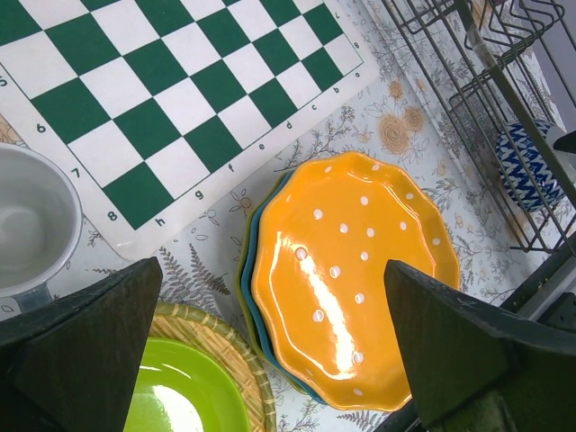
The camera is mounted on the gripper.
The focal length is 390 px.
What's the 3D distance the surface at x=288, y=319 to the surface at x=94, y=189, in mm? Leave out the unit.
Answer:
162
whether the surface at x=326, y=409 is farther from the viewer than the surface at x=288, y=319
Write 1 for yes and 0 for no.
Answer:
1
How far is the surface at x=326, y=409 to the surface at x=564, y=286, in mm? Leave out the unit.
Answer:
411
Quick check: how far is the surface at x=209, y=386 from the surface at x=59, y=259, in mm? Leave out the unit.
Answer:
137
